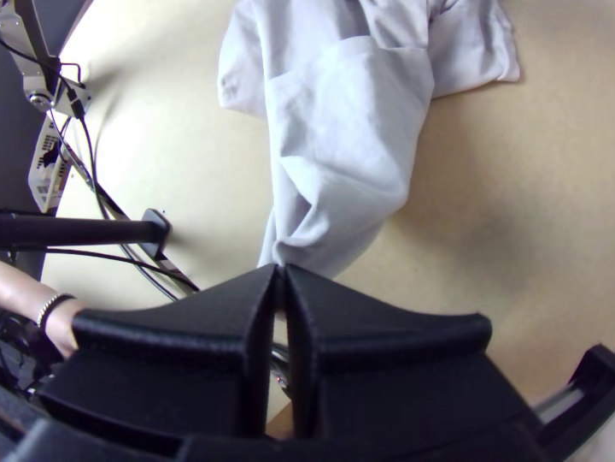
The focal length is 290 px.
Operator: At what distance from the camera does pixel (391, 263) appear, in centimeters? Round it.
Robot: 27 cm.
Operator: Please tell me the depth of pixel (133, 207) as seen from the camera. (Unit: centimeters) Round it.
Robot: 35 cm.
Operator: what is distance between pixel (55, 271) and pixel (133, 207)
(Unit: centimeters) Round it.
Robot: 29 cm.
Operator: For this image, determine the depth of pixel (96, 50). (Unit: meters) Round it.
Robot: 0.39 m.
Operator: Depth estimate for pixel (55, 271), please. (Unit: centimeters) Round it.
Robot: 41 cm.
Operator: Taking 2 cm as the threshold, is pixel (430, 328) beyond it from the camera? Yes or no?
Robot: Yes.
